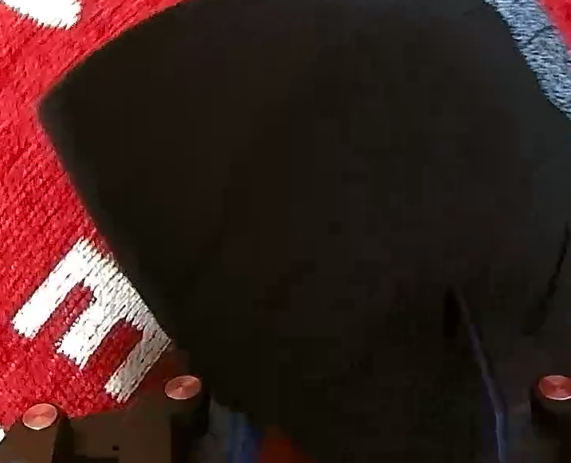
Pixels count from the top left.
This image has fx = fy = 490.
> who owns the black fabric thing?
can't tell from the photo
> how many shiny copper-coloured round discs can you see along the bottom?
there are three of them.
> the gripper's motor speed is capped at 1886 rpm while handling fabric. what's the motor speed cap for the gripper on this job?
it's capped at 1886 rpm.
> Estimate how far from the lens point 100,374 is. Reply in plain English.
The camera's distance to point 100,374 comes out to 11.3 centimeters.
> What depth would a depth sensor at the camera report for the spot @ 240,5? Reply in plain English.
The z-distance from the camera to the spot @ 240,5 is 11.7 centimeters.
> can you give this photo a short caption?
black fabric lying on red cloth with white lettering
